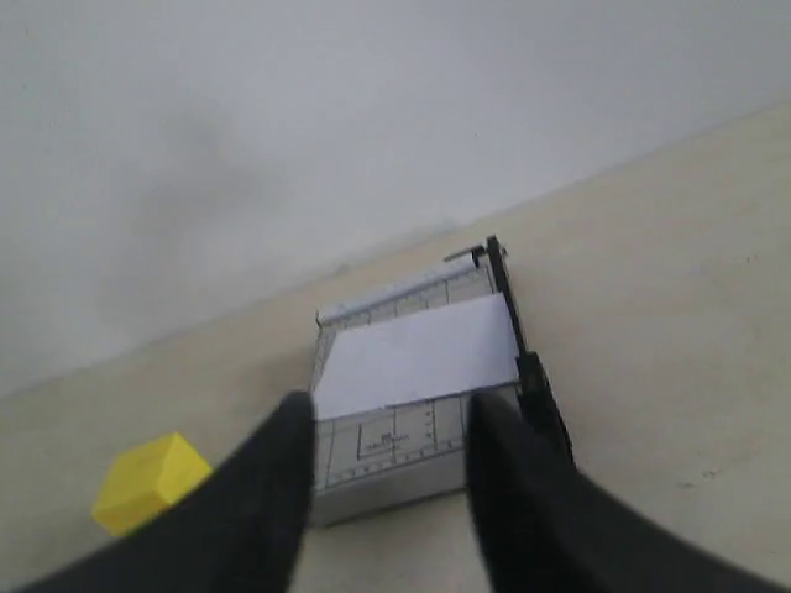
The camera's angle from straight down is 60°.
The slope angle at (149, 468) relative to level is 6°.
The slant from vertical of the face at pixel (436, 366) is 88°.
